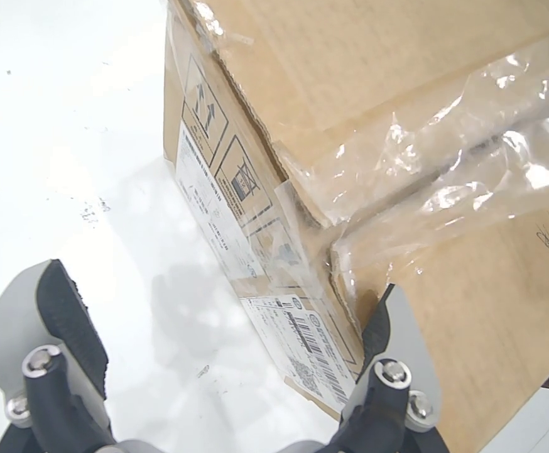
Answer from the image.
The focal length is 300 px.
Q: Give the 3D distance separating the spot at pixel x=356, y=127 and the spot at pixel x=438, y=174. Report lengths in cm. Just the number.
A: 4.4
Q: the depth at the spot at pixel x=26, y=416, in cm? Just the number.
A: 6.0
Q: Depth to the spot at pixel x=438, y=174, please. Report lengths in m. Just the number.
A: 0.150
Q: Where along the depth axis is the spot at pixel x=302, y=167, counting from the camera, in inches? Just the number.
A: 4.9
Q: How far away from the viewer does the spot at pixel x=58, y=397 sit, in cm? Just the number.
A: 5.7
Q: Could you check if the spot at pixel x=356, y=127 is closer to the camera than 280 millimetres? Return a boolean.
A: True
